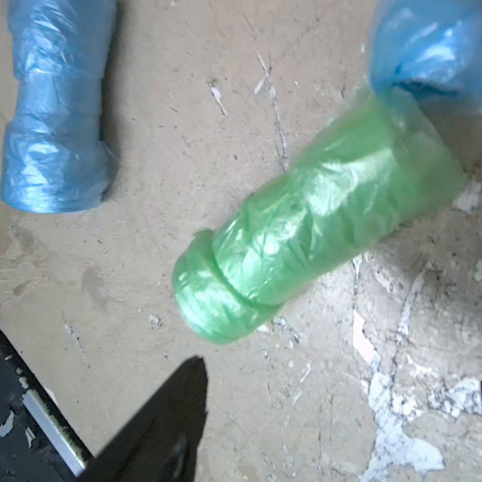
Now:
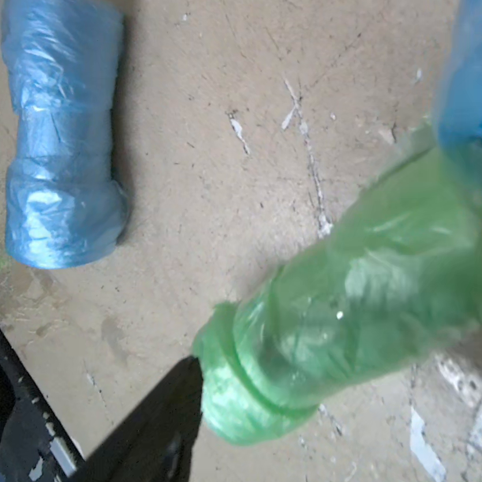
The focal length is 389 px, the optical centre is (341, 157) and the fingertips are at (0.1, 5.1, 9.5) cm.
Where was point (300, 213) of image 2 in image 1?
[268, 161]
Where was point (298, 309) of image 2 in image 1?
[267, 215]
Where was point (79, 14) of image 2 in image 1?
out of view
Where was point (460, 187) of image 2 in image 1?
[384, 114]
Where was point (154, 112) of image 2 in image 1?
[142, 83]
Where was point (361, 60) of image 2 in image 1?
[319, 39]
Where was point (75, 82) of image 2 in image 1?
[75, 51]
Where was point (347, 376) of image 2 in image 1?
[303, 266]
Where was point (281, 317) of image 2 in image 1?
[252, 226]
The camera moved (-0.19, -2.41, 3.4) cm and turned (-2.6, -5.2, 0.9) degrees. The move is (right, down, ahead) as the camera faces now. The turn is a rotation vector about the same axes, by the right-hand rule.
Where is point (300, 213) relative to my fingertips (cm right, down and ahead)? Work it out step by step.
Same point in image 1: (268, 161)
Lens distortion: small
Without the rotation = (268, 161) rotated by (2.6, 5.2, -0.9) degrees = (304, 144)
Disparity in y = 144 - 213 = -69 px
Pixels from centre = 144 - 157 = -13 px
Depth = (focal length * move down - pixels from centre * move ahead) / disparity = (389 * (-2.41) - (-13) * 3.4) / (-69) = (-937.49 - (-44.2)) / (-69) = -893.29 / (-69) = 12.9 cm
Right of the camera ≈ -1.4 cm
Down from the camera ≈ 1.7 cm
From the fingertips = (right, down, depth) - fingertips = (-1.4, 1.7, 12.9) - (0.1, 5.1, 9.5) = (-1.5, -3.4, 3.4) cm
Between the fingers? no
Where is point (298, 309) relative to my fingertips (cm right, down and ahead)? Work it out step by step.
Same point in image 1: (267, 215)
Lens distortion: small
Without the rotation = (267, 215) rotated by (2.6, 5.2, -0.9) degrees = (304, 197)
Disparity in y = 197 - 309 = -112 px
Pixels from centre = 197 - 157 = 40 px
Depth = (focal length * move down - pixels from centre * move ahead) / disparity = (389 * (-2.41) - 40 * 3.4) / (-112) = (-937.49 - 136) / (-112) = -1073.49 / (-112) = 9.6 cm
Right of the camera ≈ -1.1 cm
Down from the camera ≈ 3.5 cm
From the fingertips = (right, down, depth) - fingertips = (-1.1, 3.5, 9.6) - (0.1, 5.1, 9.5) = (-1.2, -1.6, 0.1) cm
Between the fingers? maybe
